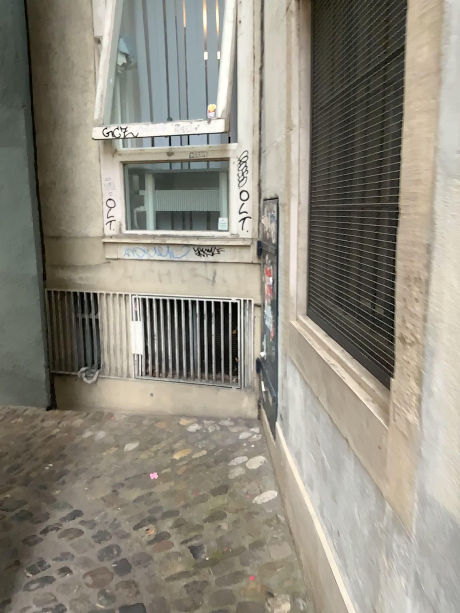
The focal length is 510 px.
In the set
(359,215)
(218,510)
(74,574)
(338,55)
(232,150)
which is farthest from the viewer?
(232,150)

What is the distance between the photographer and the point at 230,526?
7.50 ft

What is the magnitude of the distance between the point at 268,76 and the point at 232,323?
1480 millimetres

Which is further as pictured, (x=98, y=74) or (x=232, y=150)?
(x=98, y=74)

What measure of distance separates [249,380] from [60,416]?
140 centimetres

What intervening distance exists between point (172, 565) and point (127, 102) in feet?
9.66

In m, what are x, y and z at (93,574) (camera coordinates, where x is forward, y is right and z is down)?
(2.04, -0.54, 1.09)

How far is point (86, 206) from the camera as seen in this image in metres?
3.44

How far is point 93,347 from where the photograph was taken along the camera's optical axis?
3646 mm

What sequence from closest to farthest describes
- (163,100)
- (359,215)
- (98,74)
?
1. (359,215)
2. (98,74)
3. (163,100)

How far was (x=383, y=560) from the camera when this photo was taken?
1.12 metres

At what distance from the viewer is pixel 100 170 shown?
3398 millimetres

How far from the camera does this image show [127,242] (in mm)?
3412

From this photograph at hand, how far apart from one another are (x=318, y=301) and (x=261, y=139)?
43.8 inches

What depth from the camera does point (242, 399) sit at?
3.44 metres

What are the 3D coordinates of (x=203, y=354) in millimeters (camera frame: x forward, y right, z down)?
(3393, -167, 361)

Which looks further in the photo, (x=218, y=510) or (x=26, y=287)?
(x=26, y=287)

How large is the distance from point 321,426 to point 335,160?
0.89 meters

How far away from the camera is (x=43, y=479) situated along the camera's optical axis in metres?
2.81

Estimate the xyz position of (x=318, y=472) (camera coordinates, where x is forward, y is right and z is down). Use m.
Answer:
(1.74, 0.30, 0.58)

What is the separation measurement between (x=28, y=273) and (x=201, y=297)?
1350 mm

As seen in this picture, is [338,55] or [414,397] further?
[338,55]

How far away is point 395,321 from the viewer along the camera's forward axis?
1.02m
